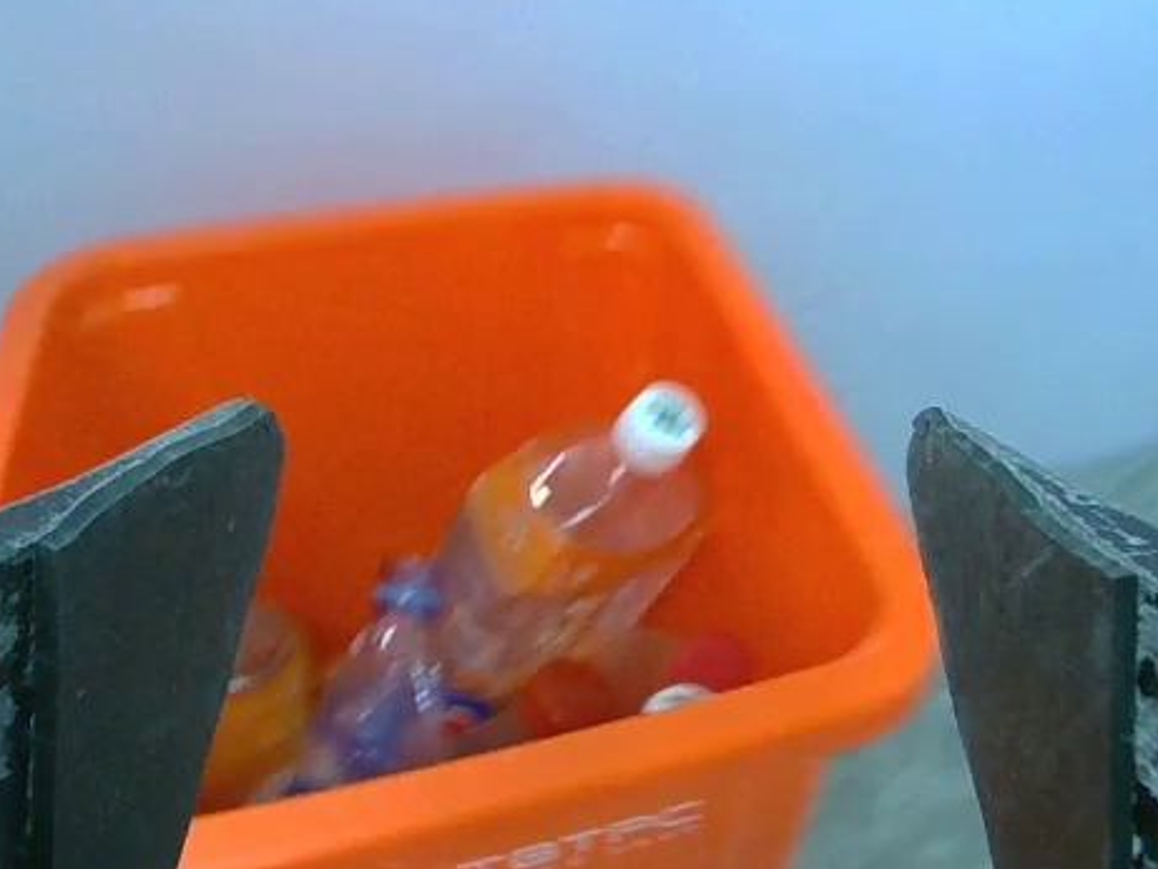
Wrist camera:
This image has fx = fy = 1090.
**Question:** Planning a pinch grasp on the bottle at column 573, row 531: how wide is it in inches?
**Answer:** 4.5 inches

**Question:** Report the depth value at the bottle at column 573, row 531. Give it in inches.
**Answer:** 16.9 inches

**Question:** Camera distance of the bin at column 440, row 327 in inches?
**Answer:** 21.0 inches

